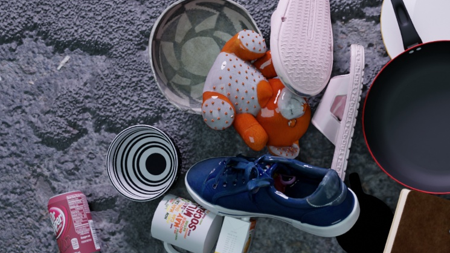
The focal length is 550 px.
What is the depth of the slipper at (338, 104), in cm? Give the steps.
Opposite edges: (356, 44), (331, 168)
True size parallel to the image plane ≈ 18.8 cm
Size in the image = √((356 − 331)² + (168 − 44)²) = 126 px
Distance = focal length × true size ÷ size in the image = 550 × 18.8 ÷ 126 = 82.1 cm
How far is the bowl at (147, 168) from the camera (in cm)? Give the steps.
Opposite edges: (142, 124), (142, 201)
True size parallel to the image plane ≈ 12.5 cm
Size in the image = 201 − 124 = 77 px
Distance = focal length × true size ÷ size in the image = 550 × 12.5 ÷ 77 = 89.3 cm
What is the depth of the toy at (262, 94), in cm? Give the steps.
Opposite edges: (210, 67), (310, 119)
True size parallel to the image plane ≈ 16.3 cm
Size in the image = √((310 − 210)² + (119 − 67)²) = 113 px
Distance = focal length × true size ÷ size in the image = 550 × 16.3 ÷ 113 = 79.3 cm
